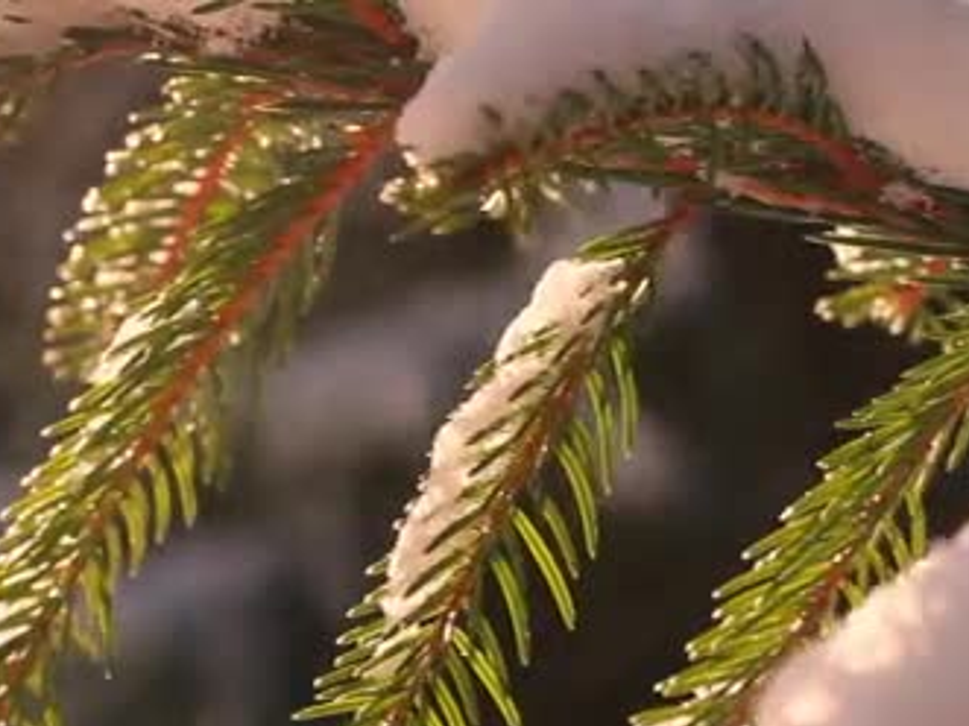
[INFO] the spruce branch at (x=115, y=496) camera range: 0.403 meters
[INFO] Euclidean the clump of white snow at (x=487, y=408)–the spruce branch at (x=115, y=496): 0.051 meters
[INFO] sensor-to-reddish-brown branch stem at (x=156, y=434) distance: 0.405 meters
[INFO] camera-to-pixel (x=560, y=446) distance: 0.393 meters
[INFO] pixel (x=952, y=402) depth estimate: 0.381 meters
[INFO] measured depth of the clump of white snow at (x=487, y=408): 0.408 meters
